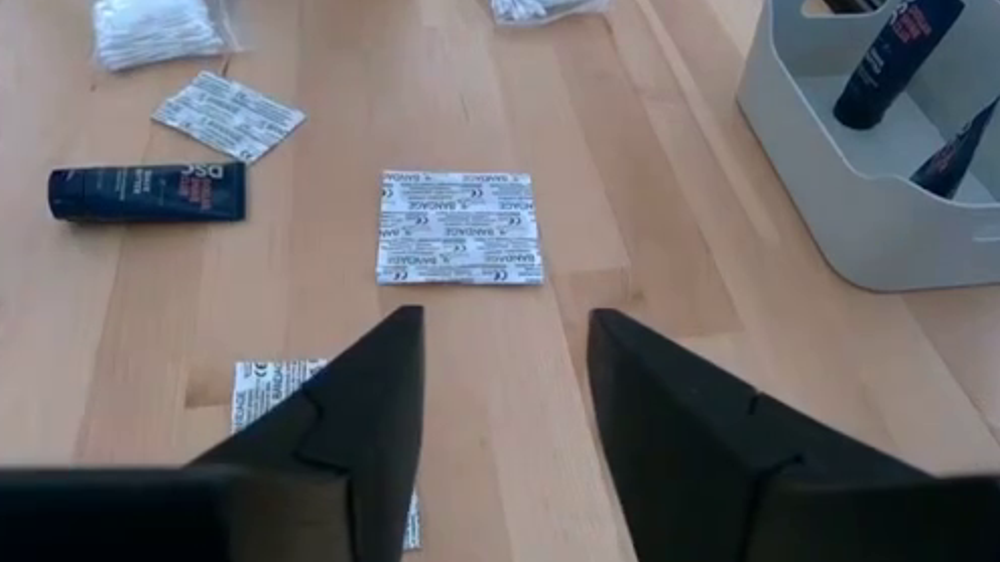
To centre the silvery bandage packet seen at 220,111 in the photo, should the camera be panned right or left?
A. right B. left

B. left

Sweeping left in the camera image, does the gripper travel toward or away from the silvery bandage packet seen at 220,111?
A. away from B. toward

B. toward

